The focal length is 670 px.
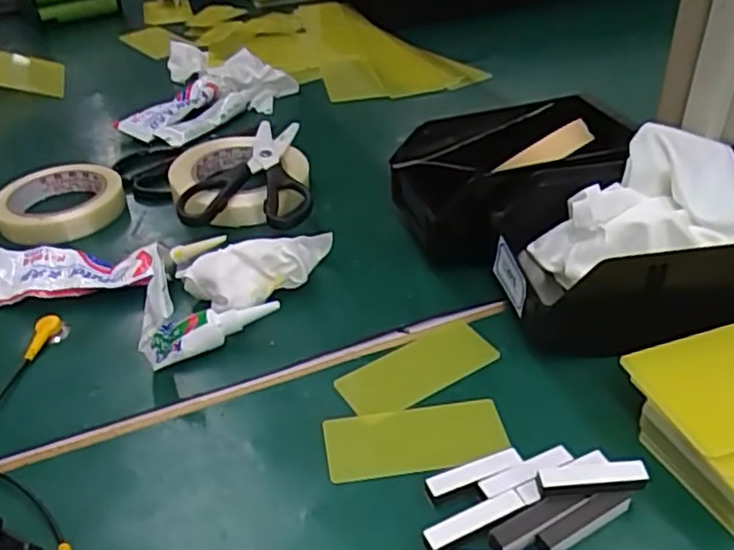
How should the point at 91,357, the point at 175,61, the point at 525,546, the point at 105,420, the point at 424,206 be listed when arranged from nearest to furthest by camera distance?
1. the point at 525,546
2. the point at 105,420
3. the point at 91,357
4. the point at 424,206
5. the point at 175,61

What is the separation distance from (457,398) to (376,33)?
2.693 feet

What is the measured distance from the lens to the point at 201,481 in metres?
0.355

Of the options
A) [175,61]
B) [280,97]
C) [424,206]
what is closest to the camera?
[424,206]

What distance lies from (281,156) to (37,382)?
303 millimetres

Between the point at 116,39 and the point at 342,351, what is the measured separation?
36.36 inches

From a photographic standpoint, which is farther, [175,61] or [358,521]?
[175,61]

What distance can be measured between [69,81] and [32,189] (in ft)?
1.380

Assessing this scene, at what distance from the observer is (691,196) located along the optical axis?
1.400 feet

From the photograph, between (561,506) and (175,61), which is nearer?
(561,506)

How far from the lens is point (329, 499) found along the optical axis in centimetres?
34.6

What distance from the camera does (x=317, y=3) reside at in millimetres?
1224

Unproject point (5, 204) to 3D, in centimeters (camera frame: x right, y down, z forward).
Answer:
(-32.1, -6.3, 58.7)

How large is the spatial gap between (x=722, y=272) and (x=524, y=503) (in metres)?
0.174

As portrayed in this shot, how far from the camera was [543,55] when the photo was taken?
98.1 cm

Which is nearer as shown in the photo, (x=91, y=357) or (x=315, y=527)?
(x=315, y=527)

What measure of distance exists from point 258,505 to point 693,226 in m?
0.307

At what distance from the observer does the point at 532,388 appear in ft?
1.306

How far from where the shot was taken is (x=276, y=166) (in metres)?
0.613

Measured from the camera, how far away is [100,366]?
430 millimetres

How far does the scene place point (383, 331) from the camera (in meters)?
0.445

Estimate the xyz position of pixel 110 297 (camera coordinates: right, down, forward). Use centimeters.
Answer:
(-18.7, 1.6, 48.4)

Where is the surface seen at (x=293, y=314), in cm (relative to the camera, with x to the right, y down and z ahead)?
(-5.2, 2.8, 46.9)
